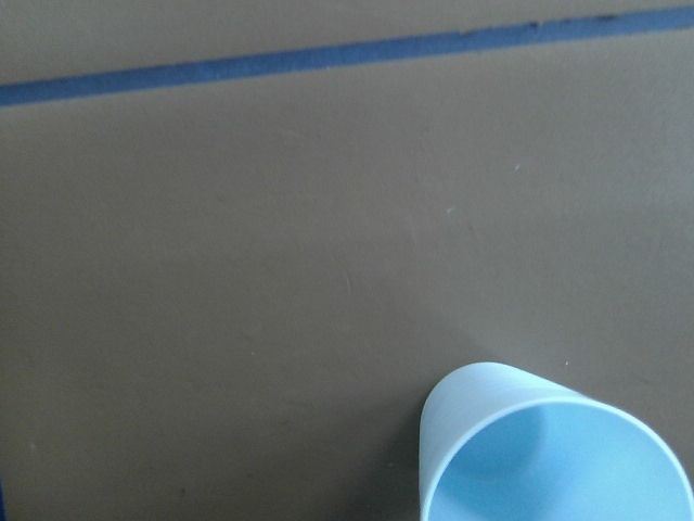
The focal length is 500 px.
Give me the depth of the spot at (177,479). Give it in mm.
approx. 231 millimeters

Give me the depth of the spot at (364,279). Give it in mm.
approx. 228 millimeters

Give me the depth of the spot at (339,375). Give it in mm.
approx. 228 millimeters

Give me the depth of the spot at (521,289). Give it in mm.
approx. 226 millimeters

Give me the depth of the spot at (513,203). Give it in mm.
approx. 226 millimeters

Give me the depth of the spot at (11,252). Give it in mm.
approx. 231 millimeters

